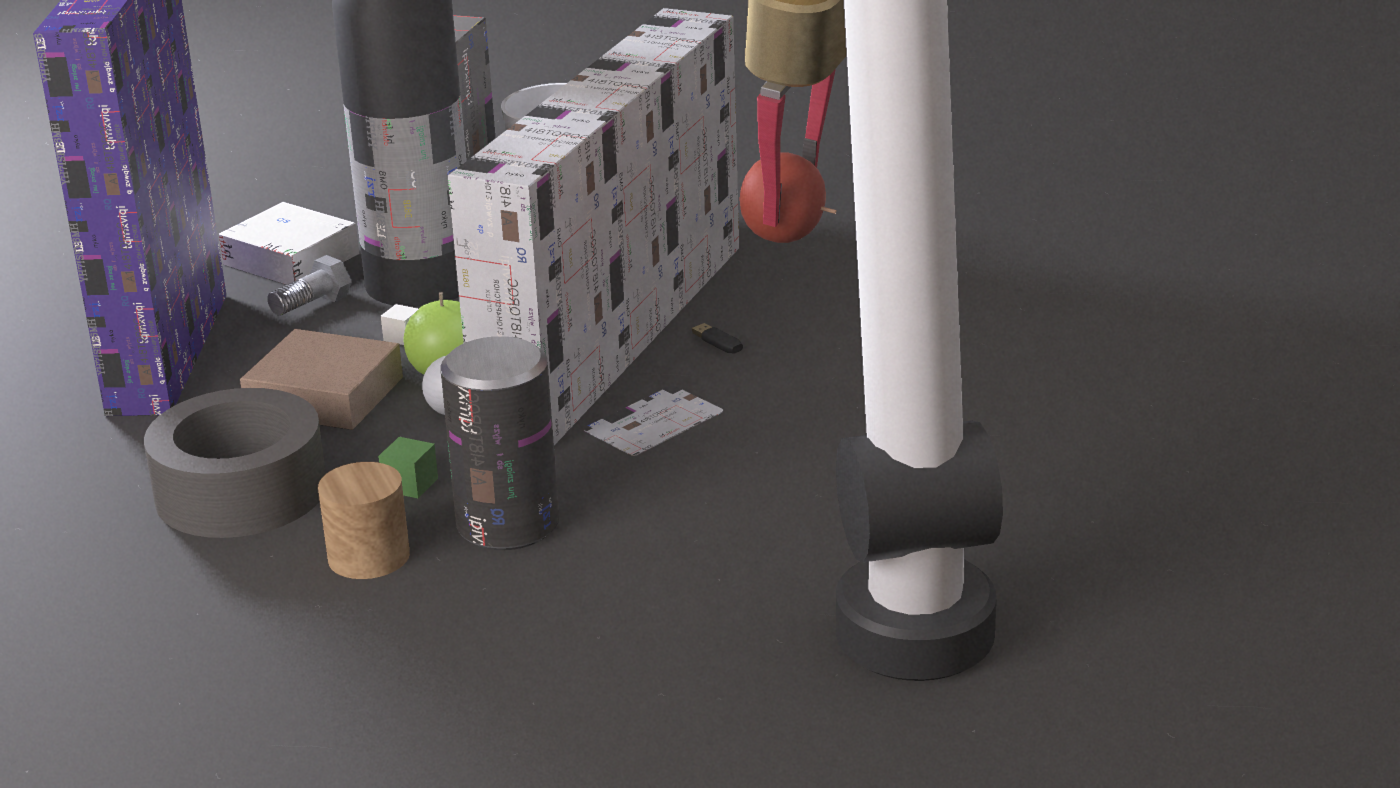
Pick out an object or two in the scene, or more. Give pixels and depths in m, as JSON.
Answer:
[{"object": "cylinder", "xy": [364, 520], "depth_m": 1.335}]

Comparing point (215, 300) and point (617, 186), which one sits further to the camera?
point (215, 300)

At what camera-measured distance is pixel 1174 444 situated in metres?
1.47

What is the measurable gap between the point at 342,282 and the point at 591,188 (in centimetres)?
29.5

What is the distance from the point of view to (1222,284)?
1.68 m

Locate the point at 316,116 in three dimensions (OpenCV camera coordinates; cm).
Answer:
(-35.9, -26.0, 204.5)

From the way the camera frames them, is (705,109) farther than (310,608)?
Yes

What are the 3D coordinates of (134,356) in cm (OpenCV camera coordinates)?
(-39.4, -2.6, 152.4)

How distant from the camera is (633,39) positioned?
63.97 inches

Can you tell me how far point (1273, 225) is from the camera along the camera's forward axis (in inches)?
69.54

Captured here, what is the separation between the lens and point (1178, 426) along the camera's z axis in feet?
4.88

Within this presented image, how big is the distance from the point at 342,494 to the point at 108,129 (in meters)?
0.31

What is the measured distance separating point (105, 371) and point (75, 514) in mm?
136

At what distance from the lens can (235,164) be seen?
194.9cm

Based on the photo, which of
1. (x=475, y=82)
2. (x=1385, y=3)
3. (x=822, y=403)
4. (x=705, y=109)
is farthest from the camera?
(x=1385, y=3)

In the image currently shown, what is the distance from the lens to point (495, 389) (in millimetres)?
1319

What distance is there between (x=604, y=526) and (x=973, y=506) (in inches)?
11.38

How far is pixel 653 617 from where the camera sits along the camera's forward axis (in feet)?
4.29
